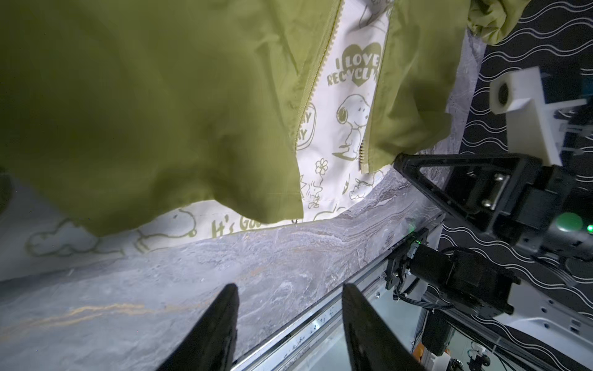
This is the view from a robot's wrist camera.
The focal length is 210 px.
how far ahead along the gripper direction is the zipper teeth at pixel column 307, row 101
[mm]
About 107 millimetres along the axis.

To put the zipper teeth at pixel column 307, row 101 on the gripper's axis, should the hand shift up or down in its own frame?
It's up.

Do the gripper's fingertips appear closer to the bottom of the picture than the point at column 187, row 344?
No.

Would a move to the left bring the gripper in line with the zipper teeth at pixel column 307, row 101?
No.

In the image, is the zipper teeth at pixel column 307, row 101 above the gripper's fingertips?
Yes.

